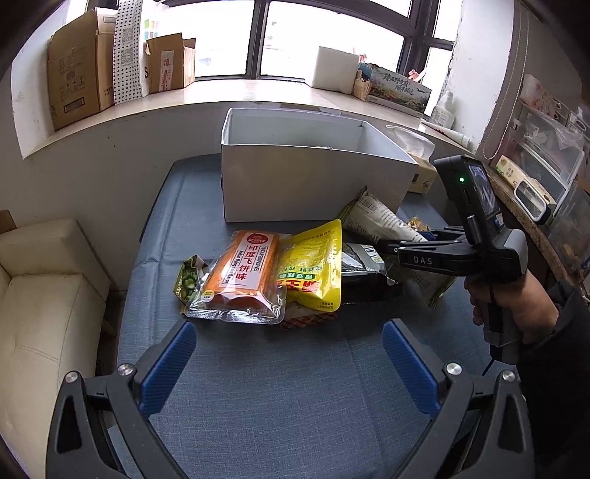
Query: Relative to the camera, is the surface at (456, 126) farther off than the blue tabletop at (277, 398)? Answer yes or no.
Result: yes
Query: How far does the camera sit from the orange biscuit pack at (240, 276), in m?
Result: 0.209 m
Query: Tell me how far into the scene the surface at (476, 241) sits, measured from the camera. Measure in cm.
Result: 14.1 cm
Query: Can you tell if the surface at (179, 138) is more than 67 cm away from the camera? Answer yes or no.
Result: no
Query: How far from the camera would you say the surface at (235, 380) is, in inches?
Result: 7.3 in
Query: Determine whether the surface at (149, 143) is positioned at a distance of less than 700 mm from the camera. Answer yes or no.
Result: yes
